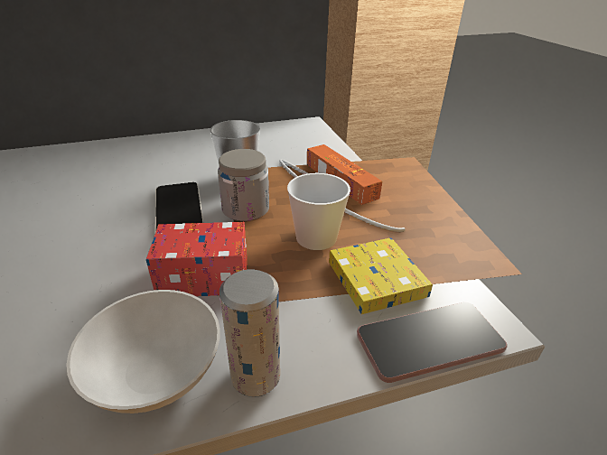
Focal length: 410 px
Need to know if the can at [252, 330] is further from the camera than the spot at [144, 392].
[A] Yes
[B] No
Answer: B
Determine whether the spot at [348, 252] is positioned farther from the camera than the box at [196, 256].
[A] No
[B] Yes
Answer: B
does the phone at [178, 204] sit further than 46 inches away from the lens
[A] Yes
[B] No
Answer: B
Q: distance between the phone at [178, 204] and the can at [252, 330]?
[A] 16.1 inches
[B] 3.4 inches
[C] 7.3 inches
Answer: A
